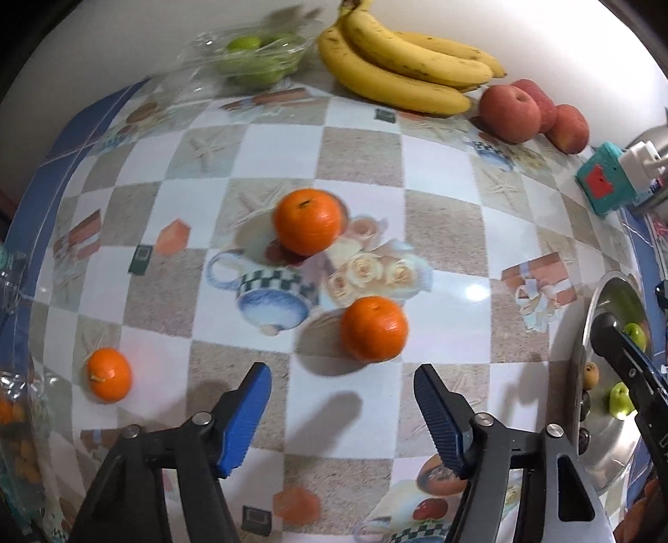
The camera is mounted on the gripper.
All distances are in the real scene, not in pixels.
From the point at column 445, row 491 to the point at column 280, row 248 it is 20.0 centimetres.
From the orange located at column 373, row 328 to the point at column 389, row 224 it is 8.2 centimetres.
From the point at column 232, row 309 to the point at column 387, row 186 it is 13.7 centimetres.
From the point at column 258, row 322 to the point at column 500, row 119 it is 29.6 centimetres.
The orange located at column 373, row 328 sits 12.3 centimetres from the camera.
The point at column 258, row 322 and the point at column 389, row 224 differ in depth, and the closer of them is the point at column 258, row 322.
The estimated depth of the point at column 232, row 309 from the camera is 15.2 centimetres.
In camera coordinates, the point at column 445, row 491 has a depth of 11.6 centimetres.
